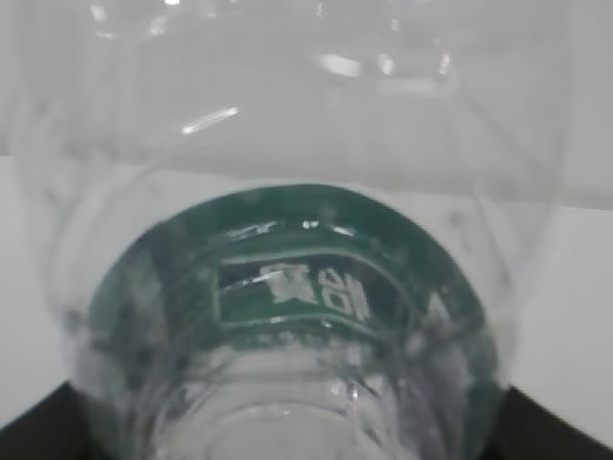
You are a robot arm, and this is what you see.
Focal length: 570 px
### What's the depth to the point at (27, 4) (centimetres)? Answer in a sentence.
The camera is 34.6 centimeters from the point at (27, 4).

### What's the depth of the point at (604, 127) in this frame (centimetres)? Tell me briefly.
Maybe 37.9 centimeters.

### Is the gap between the camera and the point at (517, 320) smaller than 45 centimeters?
yes

### Work out how far the point at (612, 388) is from the camera's viewpoint. Use centimetres. Tell me briefly.
About 27.6 centimeters.

